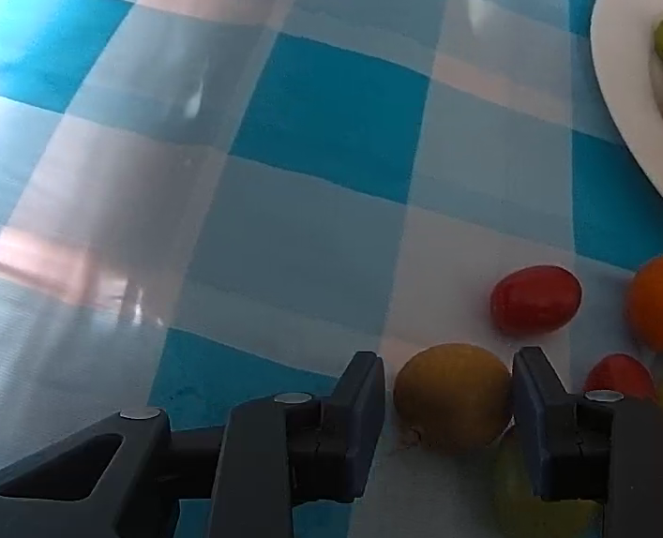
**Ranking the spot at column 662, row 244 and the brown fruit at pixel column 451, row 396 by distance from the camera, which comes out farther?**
the spot at column 662, row 244

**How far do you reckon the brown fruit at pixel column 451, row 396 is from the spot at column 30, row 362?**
10.7 cm

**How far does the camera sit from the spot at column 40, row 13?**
22.4 cm

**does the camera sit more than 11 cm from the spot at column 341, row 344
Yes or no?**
yes

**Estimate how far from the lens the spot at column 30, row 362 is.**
17.0 cm

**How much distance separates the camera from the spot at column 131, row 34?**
22.6 cm

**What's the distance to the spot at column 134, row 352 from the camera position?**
17.6 cm

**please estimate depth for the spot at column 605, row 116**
24.9 cm

